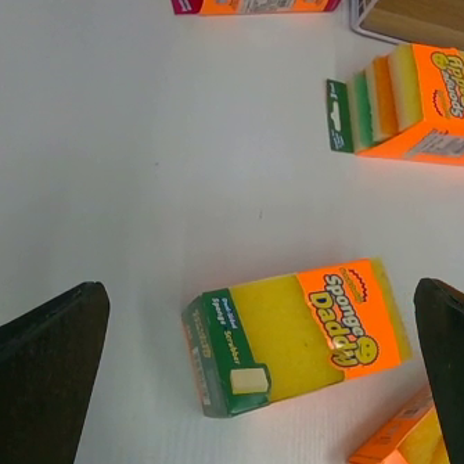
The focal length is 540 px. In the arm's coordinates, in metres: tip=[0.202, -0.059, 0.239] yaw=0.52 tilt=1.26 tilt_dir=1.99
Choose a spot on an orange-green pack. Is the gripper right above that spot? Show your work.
Orange-green pack: at (287, 335)
Going straight down, the gripper lands at: (160, 377)
Error right in the image ≈ 0.065 m
Error up in the image ≈ 0.019 m
Image right, in the arm's axes = (cos(yaw), sin(yaw)) = (cos(0.52), sin(0.52)) = (0.868, 0.497)
Image up, in the arm's axes = (-sin(yaw), cos(yaw)) = (-0.497, 0.868)
Move = error right × image right + error up × image up = 0.065 × (0.868, 0.497) + 0.019 × (-0.497, 0.868) = (0.047, 0.049) m
New position = tip + move = (0.202, -0.059) + (0.047, 0.049) = (0.249, -0.010) m
Distance to move = √(0.047² + 0.049²) = 0.068 m
Lined up (within 0.02 m)? 0.068 ≥ 0.02, so no
